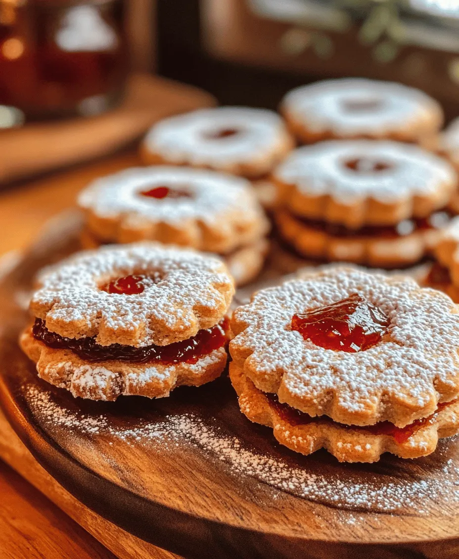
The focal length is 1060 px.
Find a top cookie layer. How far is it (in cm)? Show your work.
Location: (143, 313)
Opposite edges: (32, 299), (233, 289)
Size in the image = sqrt((233 - 32)^2 + (299 - 289)^2) = 201 px
Real size: about 5.8 cm
Distance = focal length * real size / size in the image = 1060 * 5.8 / 201 = 30.6 cm
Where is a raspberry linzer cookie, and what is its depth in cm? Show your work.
Location: (131, 321)
Opposite edges: (22, 337), (228, 306)
Size in the image = sqrt((228 - 22)^2 + (337 - 306)^2) = 208 px
Real size: about 5.9 cm
Distance = focal length * real size / size in the image = 1060 * 5.9 / 208 = 30.1 cm
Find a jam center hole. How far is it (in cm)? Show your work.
Location: (344, 325)
Opposite edges: (292, 326), (388, 323)
Size in the image = sqrt((388 - 292)^2 + (326 - 323)^2) = 96 px
Real size: about 2.6 cm
Distance = focal length * real size / size in the image = 1060 * 2.6 / 96 = 28.7 cm
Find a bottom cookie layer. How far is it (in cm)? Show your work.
Location: (118, 372)
Opposite edges: (36, 367), (219, 375)
Size in the image = sqrt((219 - 36)^2 + (375 - 367)^2) = 183 px
Real size: about 5.2 cm
Distance = focal length * real size / size in the image = 1060 * 5.2 / 183 = 30.1 cm
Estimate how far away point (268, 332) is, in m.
0.291
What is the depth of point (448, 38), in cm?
48.4
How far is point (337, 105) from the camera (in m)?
0.488
